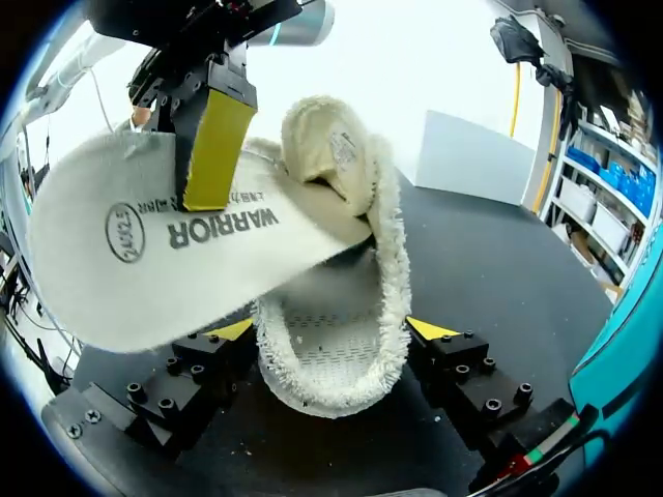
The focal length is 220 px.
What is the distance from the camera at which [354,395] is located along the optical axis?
74 mm

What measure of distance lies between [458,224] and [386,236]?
0.210 metres

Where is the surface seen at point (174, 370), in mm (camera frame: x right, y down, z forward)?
(-58, 46, 55)

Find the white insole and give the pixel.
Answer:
[156,250]

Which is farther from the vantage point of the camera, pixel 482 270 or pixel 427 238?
pixel 427 238

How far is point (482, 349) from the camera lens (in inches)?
2.47

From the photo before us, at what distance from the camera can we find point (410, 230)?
232 mm

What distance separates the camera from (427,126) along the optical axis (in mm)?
295

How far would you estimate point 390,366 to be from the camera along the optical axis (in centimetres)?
7.9

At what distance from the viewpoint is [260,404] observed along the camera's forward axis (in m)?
0.086

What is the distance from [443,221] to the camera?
0.844 ft

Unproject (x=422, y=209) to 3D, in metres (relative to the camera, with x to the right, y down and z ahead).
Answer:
(0.123, -0.049, 0.279)

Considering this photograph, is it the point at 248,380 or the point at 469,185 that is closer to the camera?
the point at 248,380

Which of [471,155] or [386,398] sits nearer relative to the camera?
[386,398]

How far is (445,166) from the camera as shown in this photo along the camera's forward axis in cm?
33.2

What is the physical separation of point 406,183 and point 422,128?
10.4cm

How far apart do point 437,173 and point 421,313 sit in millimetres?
294

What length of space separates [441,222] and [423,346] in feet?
0.704
